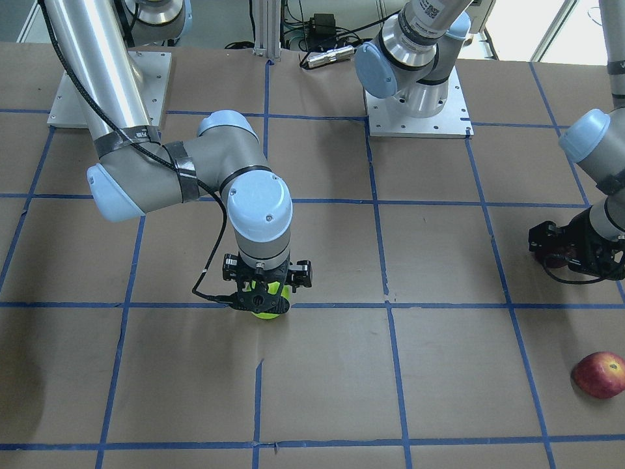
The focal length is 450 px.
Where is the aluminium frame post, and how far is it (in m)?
(267, 23), 1.108 m
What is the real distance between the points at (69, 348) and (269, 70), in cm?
79.9
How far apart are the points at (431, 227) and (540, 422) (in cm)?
40.5
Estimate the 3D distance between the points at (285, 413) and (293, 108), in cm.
70.2
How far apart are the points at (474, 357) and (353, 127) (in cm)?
58.1
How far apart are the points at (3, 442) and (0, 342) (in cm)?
17.1
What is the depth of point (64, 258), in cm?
87.9
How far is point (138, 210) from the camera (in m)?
0.573
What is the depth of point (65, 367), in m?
0.781
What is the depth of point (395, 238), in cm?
94.0
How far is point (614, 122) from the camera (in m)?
0.670
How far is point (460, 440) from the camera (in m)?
0.750
